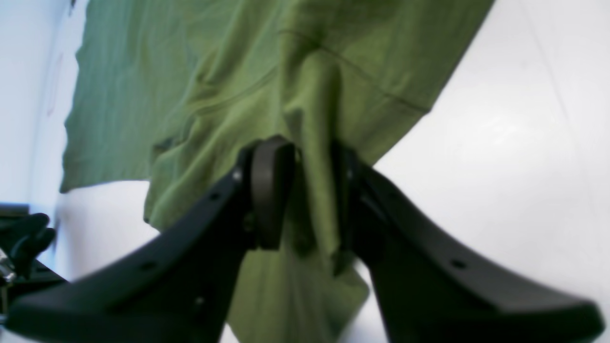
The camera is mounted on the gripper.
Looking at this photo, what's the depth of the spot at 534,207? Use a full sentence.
Seen from the camera, the spot at 534,207 lies at a depth of 8.4 centimeters.

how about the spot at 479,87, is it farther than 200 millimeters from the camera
nope

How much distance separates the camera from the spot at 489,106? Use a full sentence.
The distance from the camera to the spot at 489,106 is 9.4 centimeters.

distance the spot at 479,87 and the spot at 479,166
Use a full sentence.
From the spot at 479,87 to the spot at 479,166 it is 2.9 centimeters.

